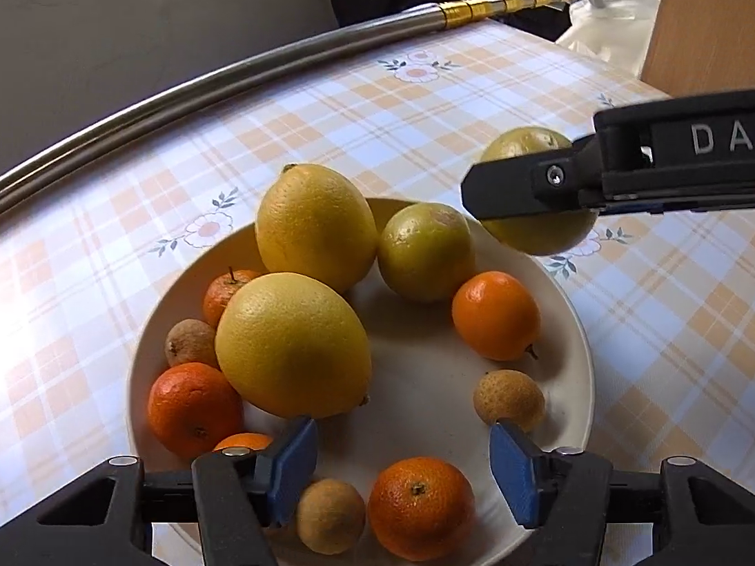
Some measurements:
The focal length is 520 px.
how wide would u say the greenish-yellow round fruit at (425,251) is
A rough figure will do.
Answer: Roughly 44 millimeters
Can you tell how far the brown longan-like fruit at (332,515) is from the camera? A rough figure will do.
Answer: Roughly 158 millimeters
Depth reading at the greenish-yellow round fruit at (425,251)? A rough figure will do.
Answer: Roughly 223 millimeters
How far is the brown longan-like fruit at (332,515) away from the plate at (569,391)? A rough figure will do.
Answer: Roughly 106 millimeters
